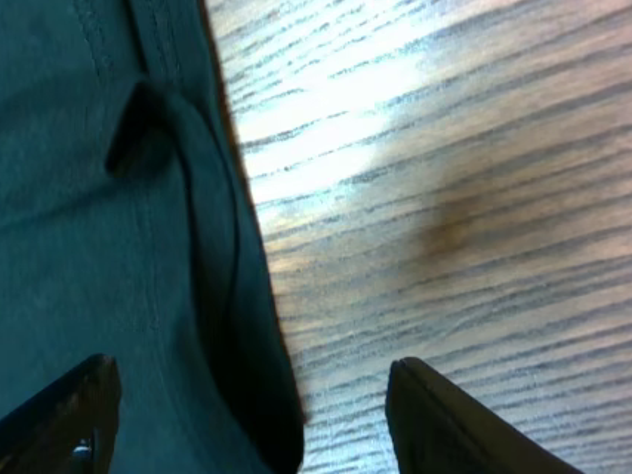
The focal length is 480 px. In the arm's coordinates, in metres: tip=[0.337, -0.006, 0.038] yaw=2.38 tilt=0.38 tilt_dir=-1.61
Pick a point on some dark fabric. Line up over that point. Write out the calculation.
Dark fabric: pixel (21, 236)
Where the gripper would land: (294, 301)
Offset right in the picture ≈ -0.096 m
Offset up in the picture ≈ 0.014 m
Picture right, in the arm's axes = (cos(yaw), sin(yaw)) = (cos(2.38), sin(2.38)) = (-0.724, 0.690)
Picture up, in the arm's axes = (-sin(yaw), cos(yaw)) = (-0.690, -0.724)
Move = offset right * picture right + offset up * picture up = -0.096 * (-0.724, 0.690) + 0.014 * (-0.690, -0.724) = (0.060, -0.076) m
New position = tip + move = (0.337, -0.006) + (0.060, -0.076) = (0.397, -0.082) m
Distance to move = sqrt(0.060^2 + (-0.076)^2) = 0.097 m
Lined up before moving (within 0.02 m)? 0.097 >= 0.02, so no
